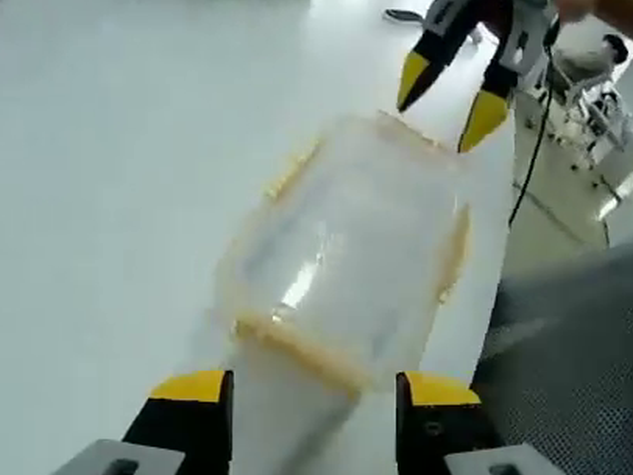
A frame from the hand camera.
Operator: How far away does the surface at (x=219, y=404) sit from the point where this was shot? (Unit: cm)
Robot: 8.2 centimetres.
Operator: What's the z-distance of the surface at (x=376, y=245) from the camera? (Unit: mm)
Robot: 267 millimetres.
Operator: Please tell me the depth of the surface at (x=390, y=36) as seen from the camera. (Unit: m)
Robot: 0.511 metres.
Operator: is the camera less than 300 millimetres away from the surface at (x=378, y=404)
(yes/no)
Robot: Yes.
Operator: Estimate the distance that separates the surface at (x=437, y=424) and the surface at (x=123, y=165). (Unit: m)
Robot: 0.277 metres.
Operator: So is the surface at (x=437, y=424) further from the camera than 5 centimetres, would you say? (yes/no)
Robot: Yes.
